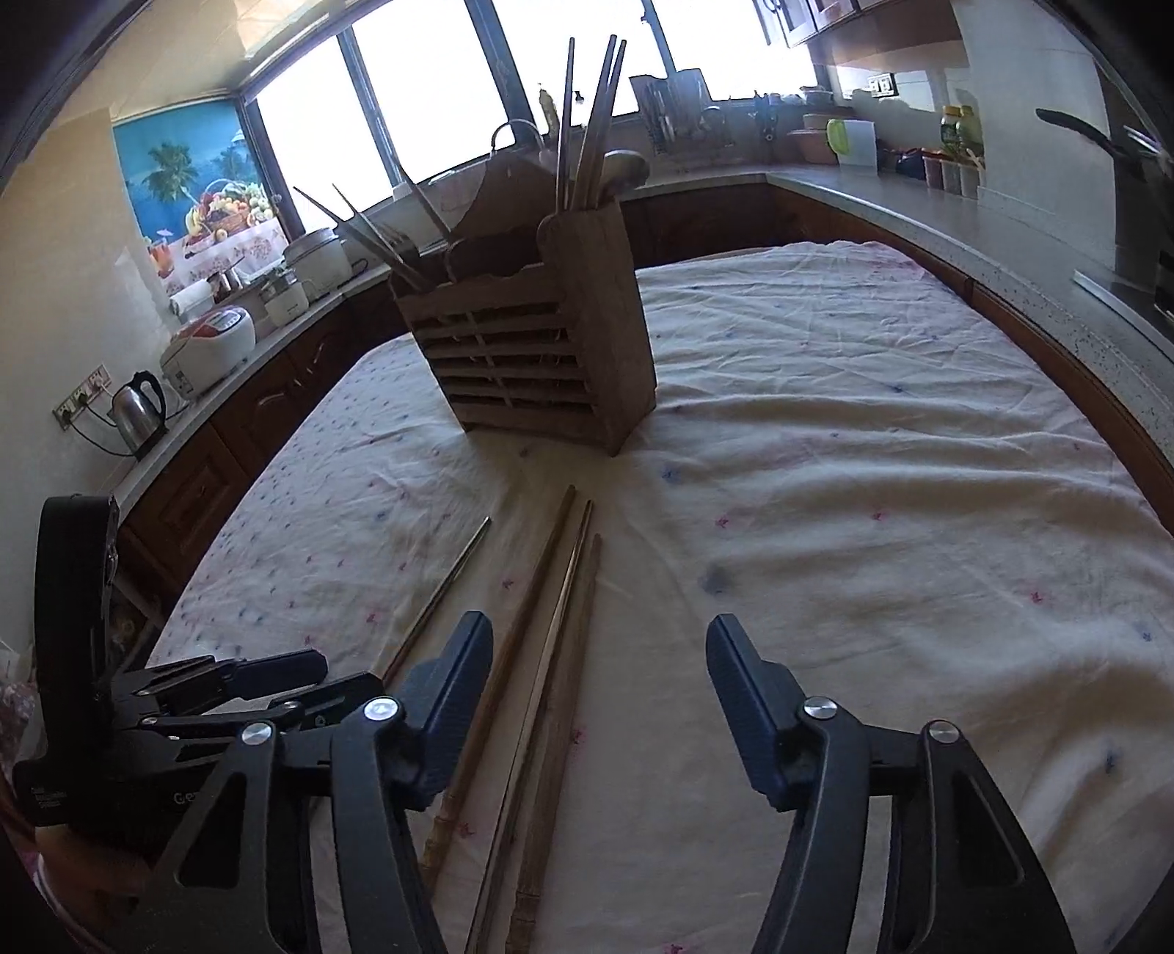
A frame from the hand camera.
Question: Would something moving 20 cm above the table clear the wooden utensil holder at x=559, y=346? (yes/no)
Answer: Yes.

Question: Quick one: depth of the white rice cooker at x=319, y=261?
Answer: Approximately 140.9 cm.

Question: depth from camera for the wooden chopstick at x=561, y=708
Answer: Approximately 15.8 cm.

